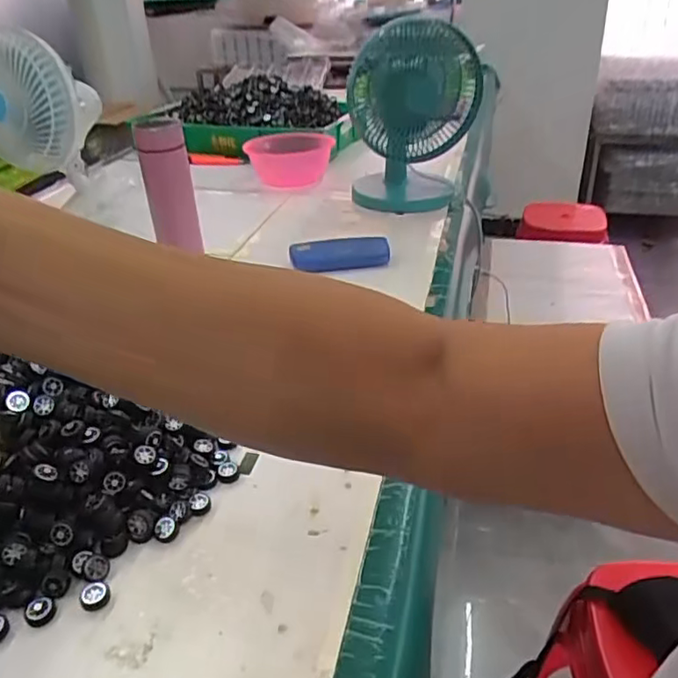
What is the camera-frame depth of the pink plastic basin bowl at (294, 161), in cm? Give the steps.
Opposite edges: (242, 146), (334, 146)
Physical size across the view: about 19.9 cm
Size in the image = 334 - 242 = 92 px
Focal length: about 600 px
Depth = focal length * physical size / size in the image = 600 * 19.9 / 92 = 129.8 cm
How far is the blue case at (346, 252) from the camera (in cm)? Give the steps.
Opposite edges: (289, 259), (390, 250)
Physical size across the view: about 15.4 cm
Size in the image = sqrt((390 - 289)^2 + (259 - 250)^2) = 101 px
Depth = focal length * physical size / size in the image = 600 * 15.4 / 101 = 91.5 cm
